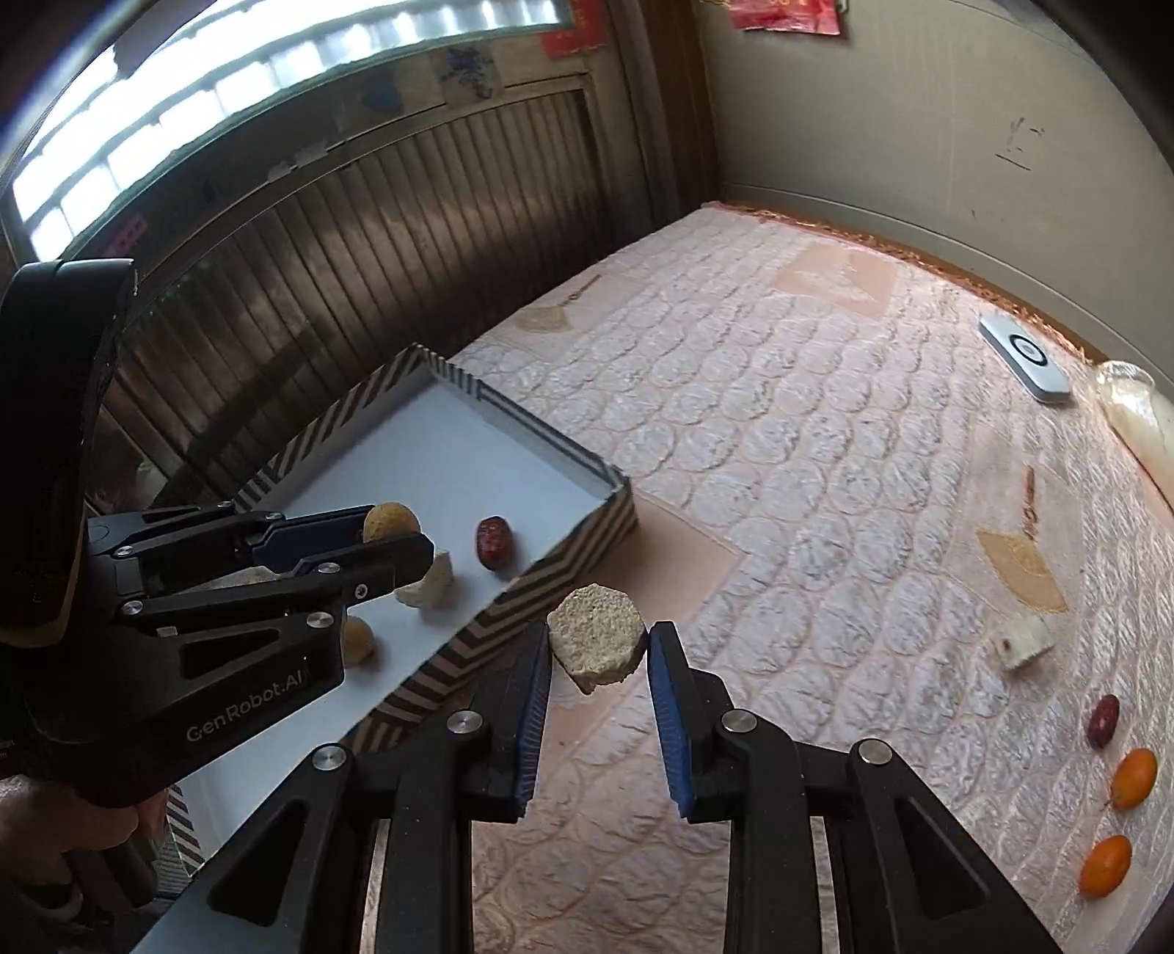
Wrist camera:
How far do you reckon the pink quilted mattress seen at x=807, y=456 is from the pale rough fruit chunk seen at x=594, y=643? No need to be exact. Approx. 176 millimetres
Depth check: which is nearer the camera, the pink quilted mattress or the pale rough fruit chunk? The pale rough fruit chunk
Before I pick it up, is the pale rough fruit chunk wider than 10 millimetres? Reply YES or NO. YES
